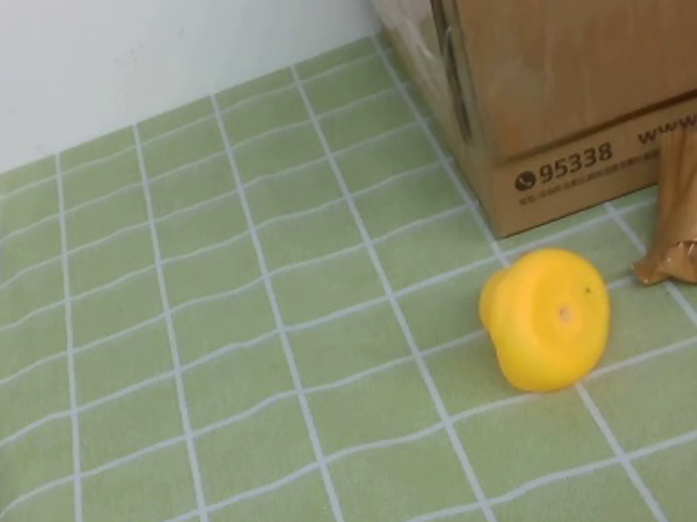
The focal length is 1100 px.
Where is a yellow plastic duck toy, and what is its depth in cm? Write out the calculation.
Location: (545, 319)
Endpoints: (524, 256), (575, 382)
Span in pixels = √((575 - 524)² + (382 - 256)²) = 136 px
True span ≈ 4.7 cm
Distance = focal length × true span / span in pixels = 1100 × 4.7 / 136 = 38.0 cm
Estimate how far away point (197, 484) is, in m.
0.398
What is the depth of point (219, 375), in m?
0.436
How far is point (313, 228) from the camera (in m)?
0.487
